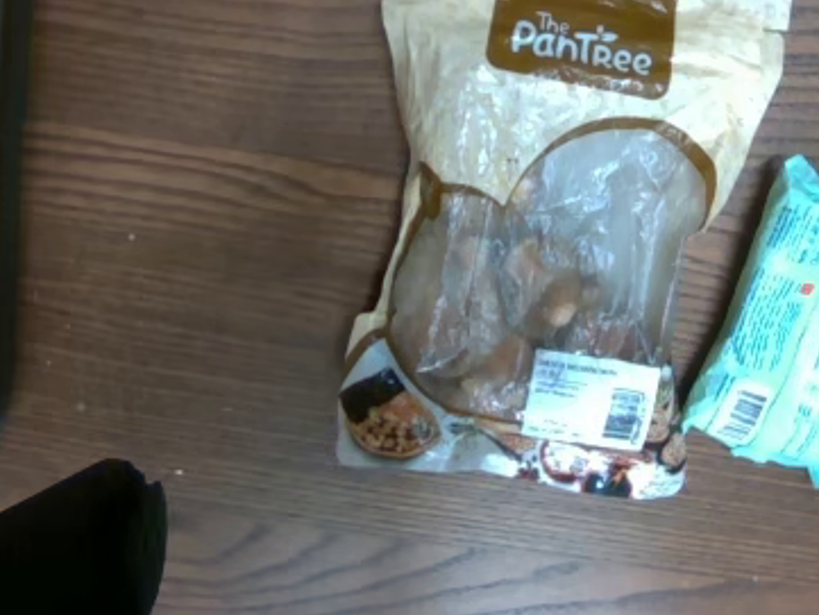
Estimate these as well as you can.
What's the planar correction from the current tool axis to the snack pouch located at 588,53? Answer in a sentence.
Shift it 3.0 centimetres right and 1.5 centimetres up.
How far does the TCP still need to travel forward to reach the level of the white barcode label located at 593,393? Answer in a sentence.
The white barcode label located at 593,393 is 16.0 centimetres ahead.
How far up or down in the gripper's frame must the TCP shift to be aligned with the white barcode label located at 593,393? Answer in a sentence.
In the gripper frame, the vertical correction needed to align with the white barcode label located at 593,393 is 10.5 centimetres down.
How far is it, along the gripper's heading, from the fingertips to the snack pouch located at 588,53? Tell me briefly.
Close to 20.9 centimetres.
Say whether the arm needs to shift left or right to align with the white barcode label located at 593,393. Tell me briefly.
Right for the white barcode label located at 593,393.
